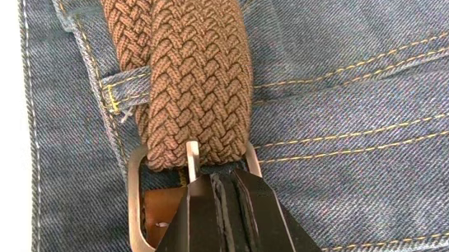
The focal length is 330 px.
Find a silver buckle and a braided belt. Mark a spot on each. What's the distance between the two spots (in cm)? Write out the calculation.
Silver buckle: at (142, 251), depth ≈ 8.9 cm
Braided belt: at (172, 11), depth ≈ 10.2 cm
Gap across the image ≈ 7.3 cm
Depth gap = 10.2 - 8.9 = 1.3 cm
Total distance = √(gap across the image² + depth gap²) = √(7.3² + 1.3²) = 7.4 cm
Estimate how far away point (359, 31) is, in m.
0.14
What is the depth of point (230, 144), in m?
0.10
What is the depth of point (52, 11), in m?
0.15
